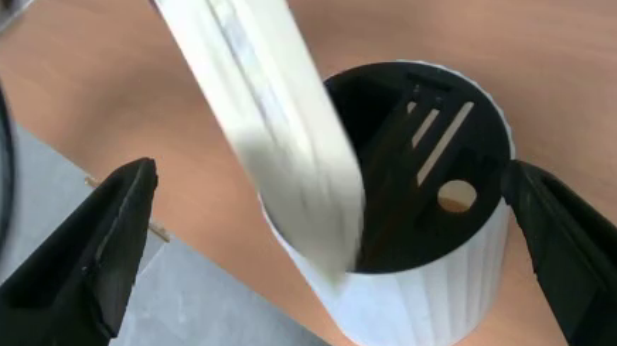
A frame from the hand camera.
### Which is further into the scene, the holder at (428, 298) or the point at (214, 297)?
the point at (214, 297)

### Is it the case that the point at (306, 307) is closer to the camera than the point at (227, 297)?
yes

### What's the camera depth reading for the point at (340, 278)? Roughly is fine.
approximately 0.27 meters

